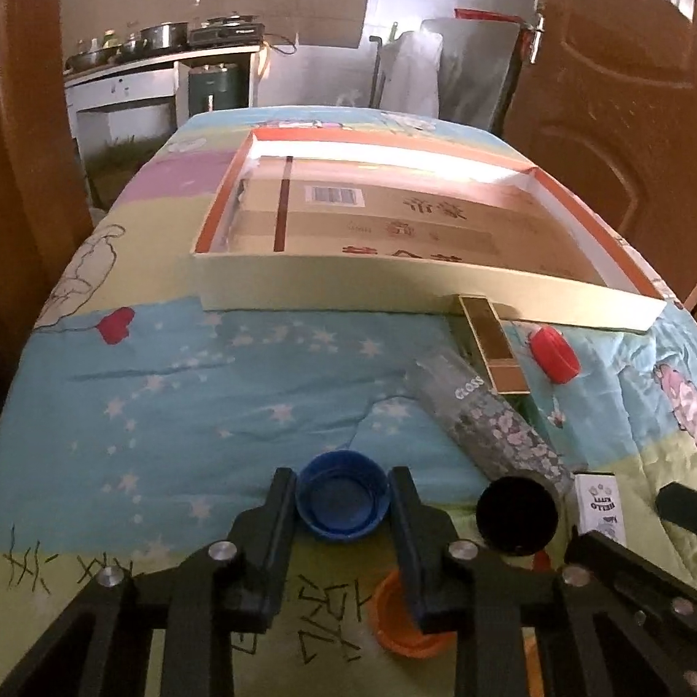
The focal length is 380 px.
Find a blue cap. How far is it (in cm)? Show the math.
Pixel: (342, 503)
Opposite edges: (338, 449), (348, 541)
Size in pixels = √((348 - 338)² + (541 - 449)²) = 93 px
Physical size ≈ 3.0 cm
Distance = focal length · physical size / size in pixels = 380 · 3.0 / 93 = 12.3 cm
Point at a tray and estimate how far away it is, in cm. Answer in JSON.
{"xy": [324, 287], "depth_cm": 17.2}
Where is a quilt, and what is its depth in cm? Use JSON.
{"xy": [226, 395], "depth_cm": 14.7}
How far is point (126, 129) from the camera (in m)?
1.342
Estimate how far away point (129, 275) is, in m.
0.186
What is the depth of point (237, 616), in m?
0.065
